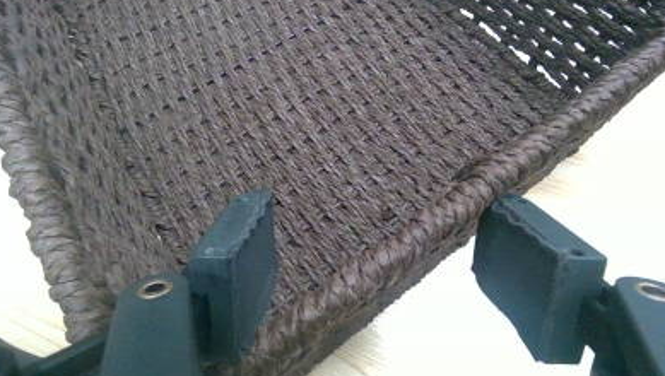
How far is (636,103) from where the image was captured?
24.4 cm

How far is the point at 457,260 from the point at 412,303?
35mm

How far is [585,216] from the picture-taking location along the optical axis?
0.209 metres

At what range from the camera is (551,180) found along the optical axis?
0.723 feet

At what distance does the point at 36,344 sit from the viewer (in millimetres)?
190

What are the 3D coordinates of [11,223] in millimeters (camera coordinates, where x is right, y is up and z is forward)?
(-188, -21, 222)

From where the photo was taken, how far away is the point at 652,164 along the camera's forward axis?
0.729ft

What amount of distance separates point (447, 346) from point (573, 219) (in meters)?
0.105

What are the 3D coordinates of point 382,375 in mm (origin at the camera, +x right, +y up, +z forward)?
(24, -91, 177)

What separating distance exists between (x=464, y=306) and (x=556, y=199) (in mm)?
88

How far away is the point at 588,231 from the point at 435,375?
0.120 meters

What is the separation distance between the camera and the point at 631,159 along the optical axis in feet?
0.736

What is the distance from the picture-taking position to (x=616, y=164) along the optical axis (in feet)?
0.732

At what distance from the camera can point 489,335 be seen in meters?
0.182

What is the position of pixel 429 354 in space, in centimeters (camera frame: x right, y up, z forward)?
(4.8, -8.2, 18.0)

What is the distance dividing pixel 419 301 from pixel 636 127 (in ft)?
0.613

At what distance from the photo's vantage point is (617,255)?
7.79 inches
